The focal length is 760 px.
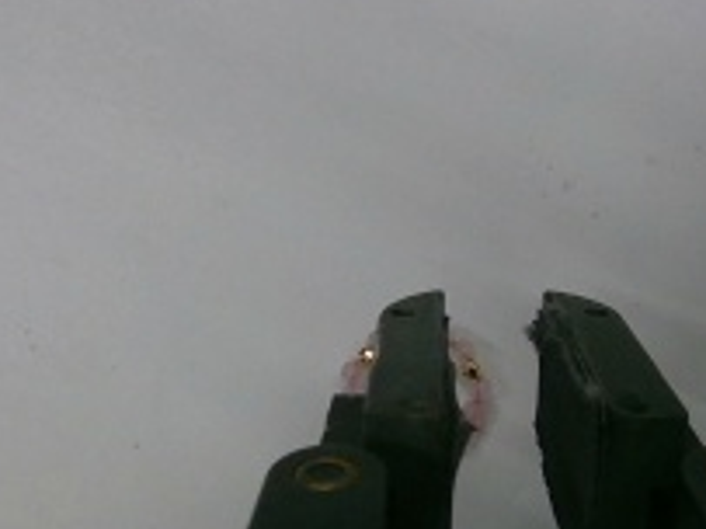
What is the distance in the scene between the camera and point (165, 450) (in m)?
0.14

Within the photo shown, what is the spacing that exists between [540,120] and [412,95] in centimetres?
2.6

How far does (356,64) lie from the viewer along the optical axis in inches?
6.17

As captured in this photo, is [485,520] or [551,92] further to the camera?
[551,92]

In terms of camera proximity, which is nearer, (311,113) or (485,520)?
(485,520)

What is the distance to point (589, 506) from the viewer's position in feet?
0.23

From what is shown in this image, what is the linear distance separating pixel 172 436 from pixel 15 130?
74 mm

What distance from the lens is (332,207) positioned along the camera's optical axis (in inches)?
5.85

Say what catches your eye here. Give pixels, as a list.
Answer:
- small pink ring [471,391]

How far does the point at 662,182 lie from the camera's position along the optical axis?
138 mm

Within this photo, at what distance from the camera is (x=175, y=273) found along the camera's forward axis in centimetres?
15.0

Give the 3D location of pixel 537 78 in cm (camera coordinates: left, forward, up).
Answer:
(-3.7, 14.9, 3.7)

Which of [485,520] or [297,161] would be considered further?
[297,161]

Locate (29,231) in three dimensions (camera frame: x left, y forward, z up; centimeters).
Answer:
(6.4, 15.8, 0.6)

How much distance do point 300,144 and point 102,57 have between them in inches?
1.91

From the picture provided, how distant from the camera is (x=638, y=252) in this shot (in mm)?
135

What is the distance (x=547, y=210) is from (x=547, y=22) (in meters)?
0.04

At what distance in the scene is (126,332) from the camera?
0.15m
